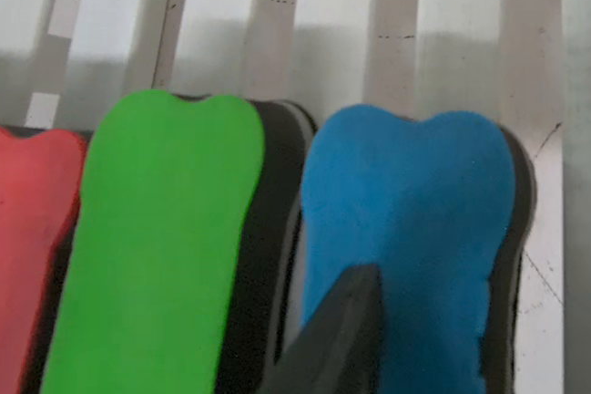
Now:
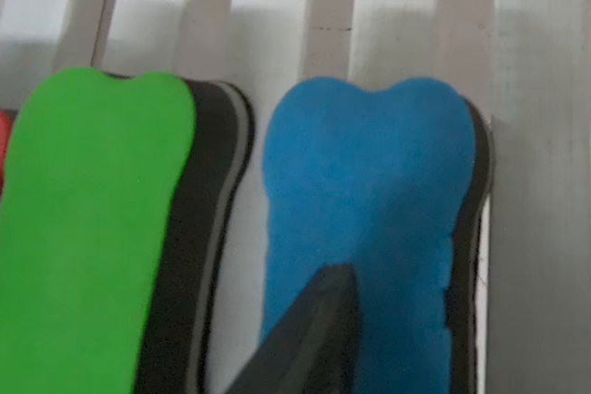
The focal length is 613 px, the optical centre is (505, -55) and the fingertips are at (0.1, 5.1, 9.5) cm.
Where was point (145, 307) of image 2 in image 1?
[219, 333]
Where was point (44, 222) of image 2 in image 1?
[120, 245]
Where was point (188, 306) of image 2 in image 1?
[260, 333]
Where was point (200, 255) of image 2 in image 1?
[271, 282]
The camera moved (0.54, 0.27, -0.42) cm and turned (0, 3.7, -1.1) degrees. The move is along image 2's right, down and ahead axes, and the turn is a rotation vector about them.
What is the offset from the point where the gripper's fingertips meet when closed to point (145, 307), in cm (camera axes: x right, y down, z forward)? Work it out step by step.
In image 1: (219, 333)
Lens distortion: small
Corrected for the turn = (219, 333) rotated by (0, -3.7, 1.1) degrees = (161, 340)
Parallax in y = 340 - 307 = 33 px
Pixels from centre = 340 - (-55) = 395 px
Depth = (focal length * move down - pixels from centre * move ahead) / parallax = (613 * 0.27 - 395 * (-0.42)) / 33 = (165.51 - (-165.9)) / 33 = 331.41 / 33 = 10.0 cm
Right of the camera: about -5.9 cm
Down from the camera: about 5.5 cm
From the fingertips = (right, down, depth) - fingertips = (-5.9, 5.5, 10.0) - (0.1, 5.1, 9.5) = (-6.0, 0.4, 0.5) cm
Between the fingers? no
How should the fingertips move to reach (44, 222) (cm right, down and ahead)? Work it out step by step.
In image 1: (120, 245)
Lens distortion: small
Corrected for the turn = (120, 245) rotated by (0, -3.7, 1.1) degrees = (56, 250)
Parallax in y = 250 - 222 = 28 px
Pixels from centre = 250 - (-55) = 305 px
Depth = (focal length * move down - pixels from centre * move ahead) / parallax = (613 * 0.27 - 305 * (-0.42)) / 28 = (165.51 - (-128.1)) / 28 = 293.61 / 28 = 10.5 cm
Right of the camera: about -7.9 cm
Down from the camera: about 4.5 cm
From the fingertips = (right, down, depth) - fingertips = (-7.9, 4.5, 10.5) - (0.1, 5.1, 9.5) = (-8.0, -0.6, 1.0) cm
Between the fingers? no
